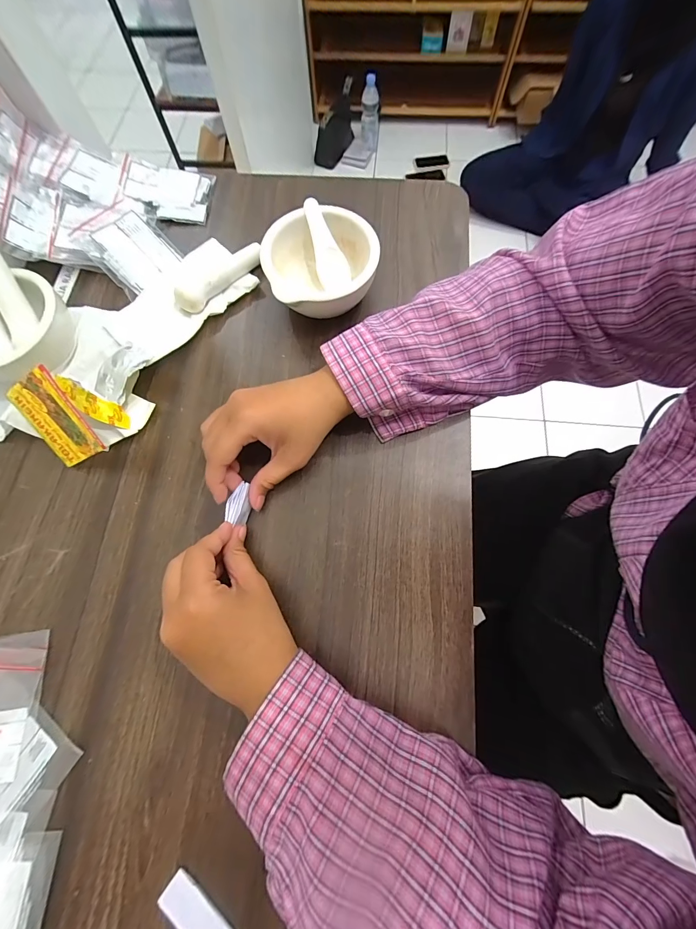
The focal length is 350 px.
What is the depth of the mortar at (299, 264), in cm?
31.0
